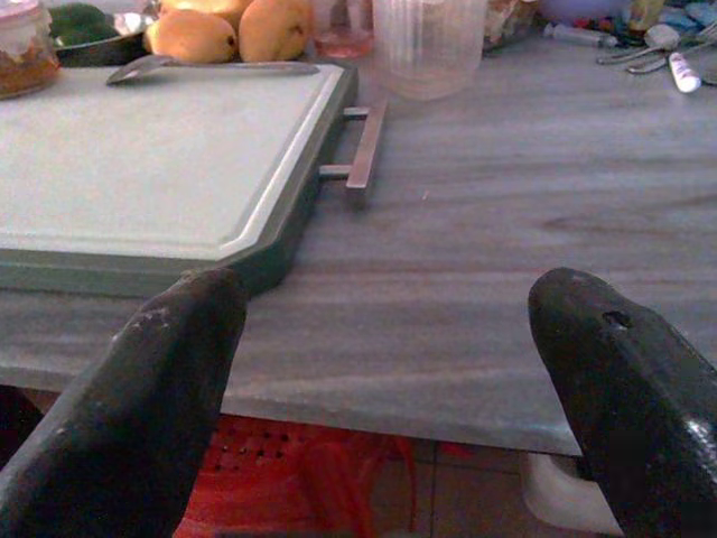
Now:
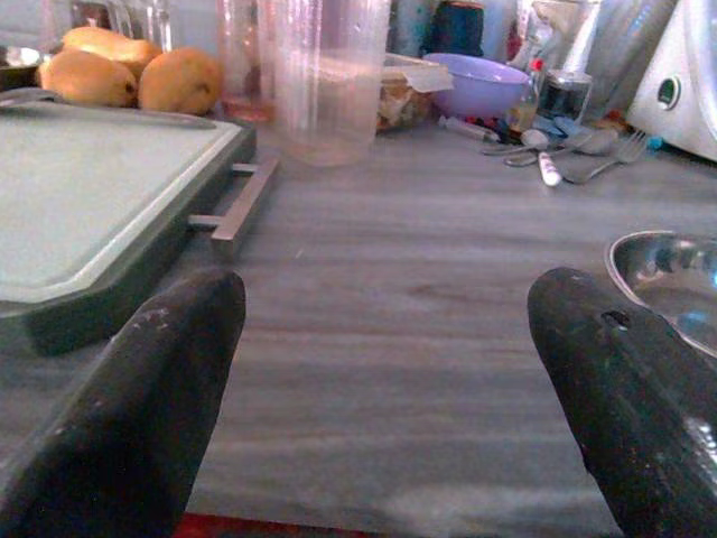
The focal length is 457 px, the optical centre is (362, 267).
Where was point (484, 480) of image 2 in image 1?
hidden
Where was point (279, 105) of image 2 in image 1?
[379, 39]
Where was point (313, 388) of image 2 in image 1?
[466, 325]
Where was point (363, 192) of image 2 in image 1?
[475, 123]
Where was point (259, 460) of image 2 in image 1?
[430, 390]
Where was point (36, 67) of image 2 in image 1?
[142, 33]
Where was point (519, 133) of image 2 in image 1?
[641, 32]
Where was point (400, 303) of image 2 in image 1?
[535, 238]
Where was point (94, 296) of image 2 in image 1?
[261, 252]
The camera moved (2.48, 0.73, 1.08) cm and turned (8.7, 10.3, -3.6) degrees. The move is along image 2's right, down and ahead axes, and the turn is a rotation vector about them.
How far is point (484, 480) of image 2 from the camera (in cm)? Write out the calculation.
Same point in image 1: hidden, so can't triangulate
Depth ~ 14.6 cm
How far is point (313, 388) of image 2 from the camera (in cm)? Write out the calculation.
Same point in image 1: (466, 325)
Lens distortion: small
Without the rotation = (466, 325) rotated by (-8.7, -10.3, 3.6) degrees = (378, 399)
Shift in x = 378 - 313 = 65 px
Pixels from centre = 378 - 362 = 16 px
Depth = (focal length * move right - pixels from centre * move ahead) / shift = (457 * 2.48 - 16 * 1.08) / 65 = (1133.36 - 17.28) / 65 = 1116.08 / 65 = 17.2 cm
